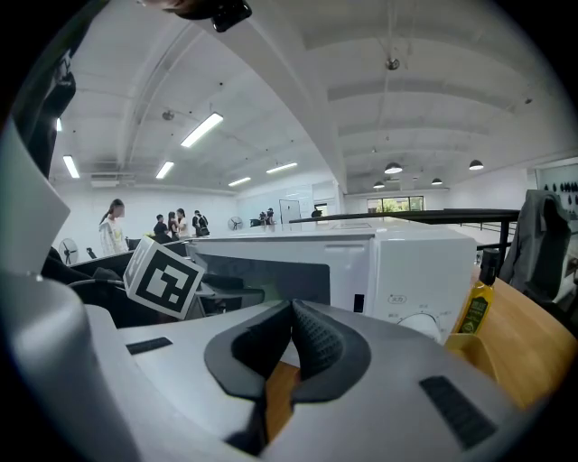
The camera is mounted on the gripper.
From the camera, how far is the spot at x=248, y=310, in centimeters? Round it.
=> 8
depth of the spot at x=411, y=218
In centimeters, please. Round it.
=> 60
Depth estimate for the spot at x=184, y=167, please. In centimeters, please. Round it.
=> 433
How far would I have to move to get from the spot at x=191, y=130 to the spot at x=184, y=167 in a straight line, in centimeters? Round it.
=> 227
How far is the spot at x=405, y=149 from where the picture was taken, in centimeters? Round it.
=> 384
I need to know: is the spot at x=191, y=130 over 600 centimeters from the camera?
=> Nope.
